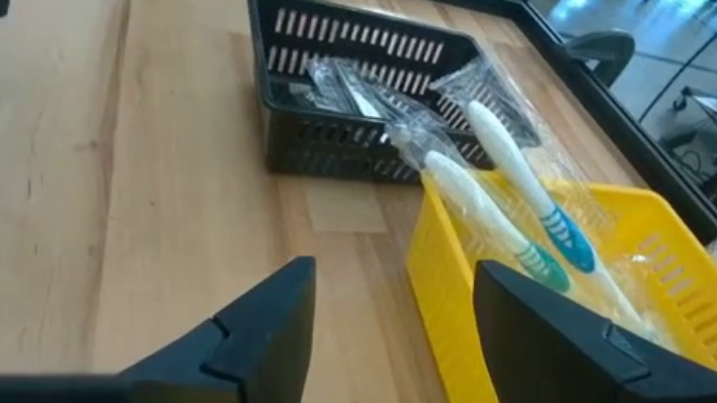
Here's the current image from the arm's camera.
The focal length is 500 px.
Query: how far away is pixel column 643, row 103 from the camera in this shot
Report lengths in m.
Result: 2.733 m
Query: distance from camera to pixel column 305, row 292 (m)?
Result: 0.092 m
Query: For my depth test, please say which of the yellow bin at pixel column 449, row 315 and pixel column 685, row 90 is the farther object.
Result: pixel column 685, row 90
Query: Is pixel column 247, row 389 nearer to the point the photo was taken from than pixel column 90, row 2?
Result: yes
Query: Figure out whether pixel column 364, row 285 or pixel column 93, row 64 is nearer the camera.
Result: pixel column 364, row 285
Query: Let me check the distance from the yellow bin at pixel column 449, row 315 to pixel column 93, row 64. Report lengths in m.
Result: 0.232 m
